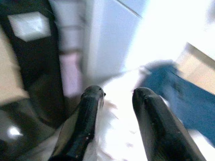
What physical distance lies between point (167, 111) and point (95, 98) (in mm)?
38

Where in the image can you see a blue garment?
(174,87)

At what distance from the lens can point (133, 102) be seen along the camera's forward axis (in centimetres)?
10.2

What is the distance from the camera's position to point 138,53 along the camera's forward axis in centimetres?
31.1

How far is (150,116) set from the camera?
6.7 cm

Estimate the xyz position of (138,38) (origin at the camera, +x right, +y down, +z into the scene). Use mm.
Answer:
(65, -84, 283)

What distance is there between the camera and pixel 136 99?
0.092m

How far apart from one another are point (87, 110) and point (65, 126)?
0.012 m

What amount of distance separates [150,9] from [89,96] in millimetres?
234

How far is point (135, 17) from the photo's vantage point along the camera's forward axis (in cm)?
25.4

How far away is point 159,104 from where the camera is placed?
0.232 ft

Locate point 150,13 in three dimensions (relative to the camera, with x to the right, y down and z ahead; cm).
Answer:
(8.0, -12.2, 25.3)

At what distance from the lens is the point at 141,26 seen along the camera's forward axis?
0.870 feet

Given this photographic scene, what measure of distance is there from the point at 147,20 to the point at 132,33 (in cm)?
3.6

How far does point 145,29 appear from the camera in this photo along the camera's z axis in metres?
0.276
